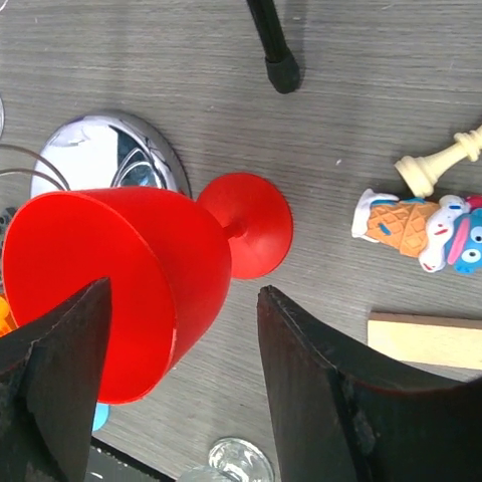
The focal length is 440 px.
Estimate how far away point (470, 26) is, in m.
0.225
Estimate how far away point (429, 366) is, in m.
0.262
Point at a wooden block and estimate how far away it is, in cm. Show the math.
Location: (448, 341)
Edges: (440, 364), (443, 317)
Apparent size = √((443 − 440)² + (364 − 317)²) = 47 px
Physical size ≈ 2.7 cm
Depth = focal length × physical size ÷ apparent size = 440 × 2.7 ÷ 47 = 25.3 cm
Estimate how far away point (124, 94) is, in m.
0.329
